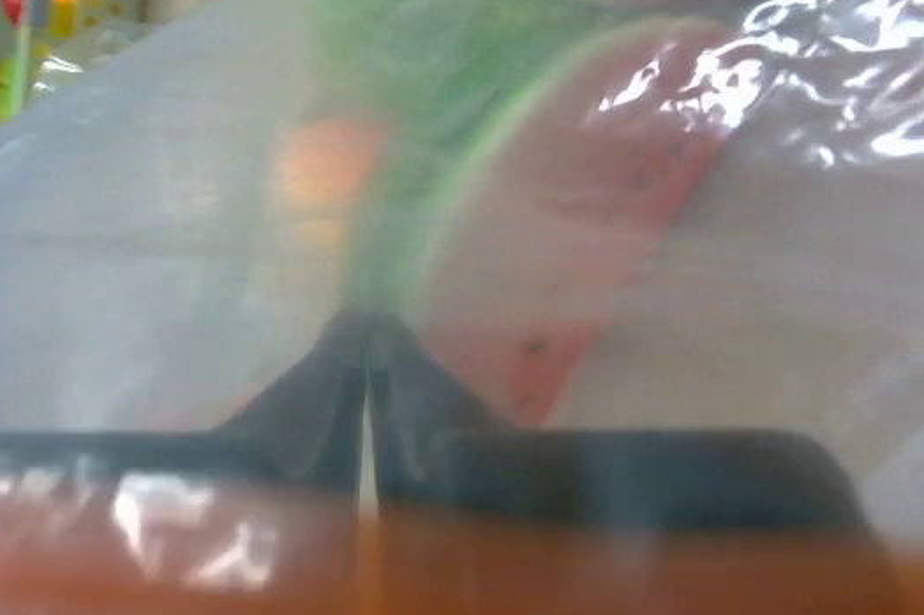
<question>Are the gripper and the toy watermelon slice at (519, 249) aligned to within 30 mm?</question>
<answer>No.</answer>
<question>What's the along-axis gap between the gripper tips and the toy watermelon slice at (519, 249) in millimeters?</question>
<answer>51 mm.</answer>
